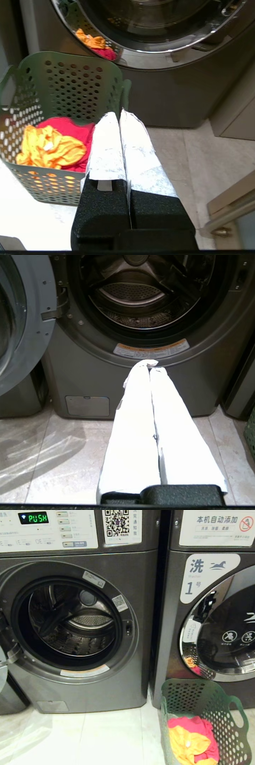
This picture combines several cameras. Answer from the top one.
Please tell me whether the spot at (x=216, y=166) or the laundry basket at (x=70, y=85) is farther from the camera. the spot at (x=216, y=166)
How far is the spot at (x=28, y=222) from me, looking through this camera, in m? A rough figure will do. 0.66 m
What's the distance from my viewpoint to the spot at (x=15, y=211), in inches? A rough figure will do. 26 in
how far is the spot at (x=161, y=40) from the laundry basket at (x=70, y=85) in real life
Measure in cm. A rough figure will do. 31 cm
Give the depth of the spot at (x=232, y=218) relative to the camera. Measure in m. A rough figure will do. 0.58 m
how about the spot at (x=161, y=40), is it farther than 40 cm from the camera yes
